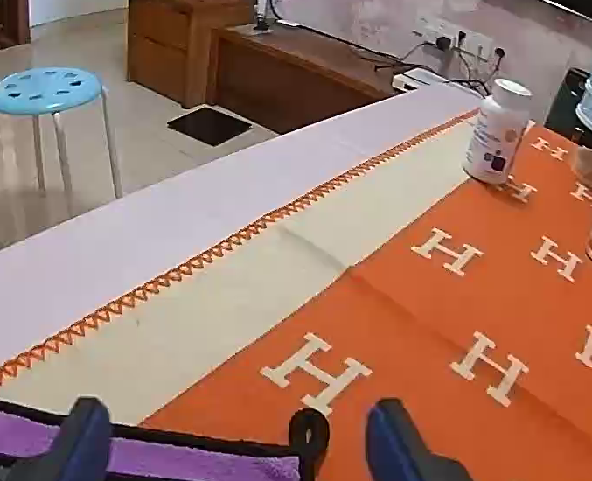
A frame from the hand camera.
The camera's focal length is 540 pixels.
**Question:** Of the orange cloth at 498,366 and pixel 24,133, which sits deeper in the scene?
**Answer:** pixel 24,133

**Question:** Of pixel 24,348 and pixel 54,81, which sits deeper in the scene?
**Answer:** pixel 54,81

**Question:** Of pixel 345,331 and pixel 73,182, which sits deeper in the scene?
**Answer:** pixel 73,182

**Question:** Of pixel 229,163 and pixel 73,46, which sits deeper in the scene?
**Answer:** pixel 73,46

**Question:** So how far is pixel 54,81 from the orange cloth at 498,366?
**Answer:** ~1.310 m

